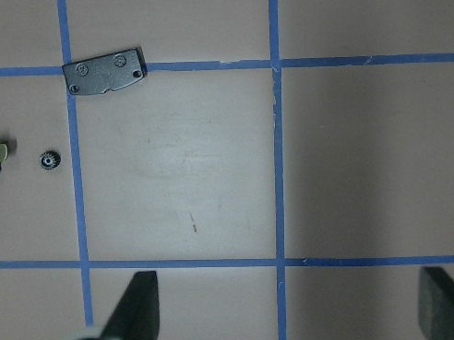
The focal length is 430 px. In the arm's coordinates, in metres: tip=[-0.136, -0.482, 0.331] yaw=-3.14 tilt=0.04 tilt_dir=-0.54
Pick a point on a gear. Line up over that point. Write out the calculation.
Gear: pixel (50, 158)
Where the gripper would land: (274, 145)
Error right in the picture ~ -0.265 m
Error up in the picture ~ -0.011 m
Picture right, in the arm's axes = (cos(yaw), sin(yaw)) = (cos(-3.14), sin(-3.14)) = (-1.000, -0.002)
Picture up, in the arm's axes = (-sin(yaw), cos(yaw)) = (0.002, -1.000)
Move = error right * picture right + error up * picture up = -0.265 * (-1.000, -0.002) + (-0.011) * (0.002, -1.000) = (0.265, 0.012) m
New position = tip + move = (-0.136, -0.482) + (0.265, 0.012) = (0.129, -0.470) m
Distance to move = sqrt(0.265**2 + 0.012**2) = 0.265 m
Lined up before moving (within 0.02 m)? 0.265 >= 0.02, so no
